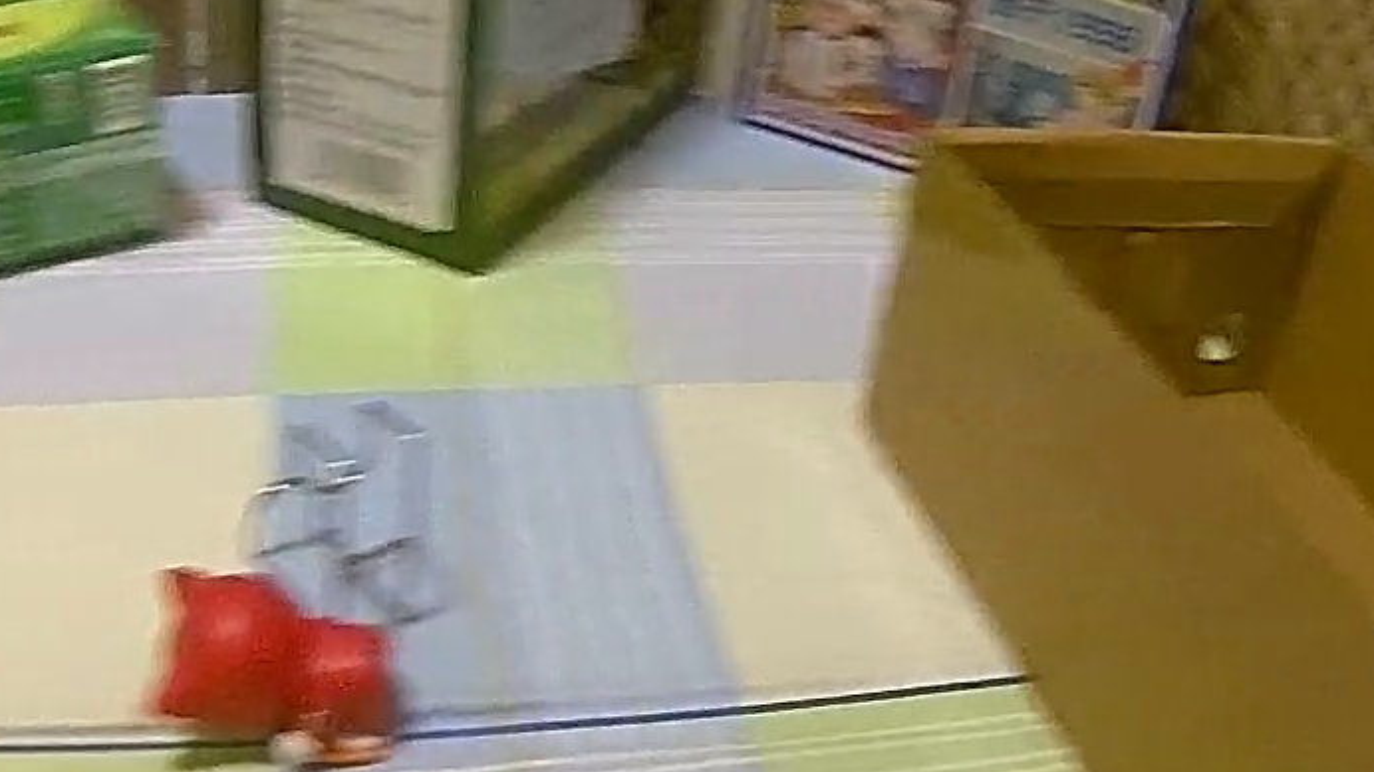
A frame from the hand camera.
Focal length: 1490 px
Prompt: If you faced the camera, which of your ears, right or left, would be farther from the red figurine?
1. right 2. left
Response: 2. left

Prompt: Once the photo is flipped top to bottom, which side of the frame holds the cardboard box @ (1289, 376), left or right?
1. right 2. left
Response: 1. right

